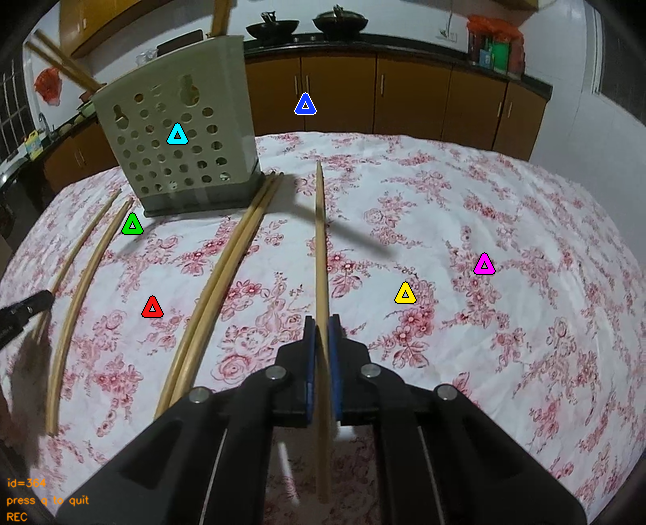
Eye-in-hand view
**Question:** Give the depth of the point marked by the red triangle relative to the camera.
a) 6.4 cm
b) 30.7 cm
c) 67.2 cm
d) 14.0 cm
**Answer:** d

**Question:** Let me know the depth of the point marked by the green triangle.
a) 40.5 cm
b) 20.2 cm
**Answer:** b

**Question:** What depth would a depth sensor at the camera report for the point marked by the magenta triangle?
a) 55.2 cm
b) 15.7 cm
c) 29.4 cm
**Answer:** b

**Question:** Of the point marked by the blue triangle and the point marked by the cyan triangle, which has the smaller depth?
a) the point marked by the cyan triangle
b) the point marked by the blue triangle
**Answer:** a

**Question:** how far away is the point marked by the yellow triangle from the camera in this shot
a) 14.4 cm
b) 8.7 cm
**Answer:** a

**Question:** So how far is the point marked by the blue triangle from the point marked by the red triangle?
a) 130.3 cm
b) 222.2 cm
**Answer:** a

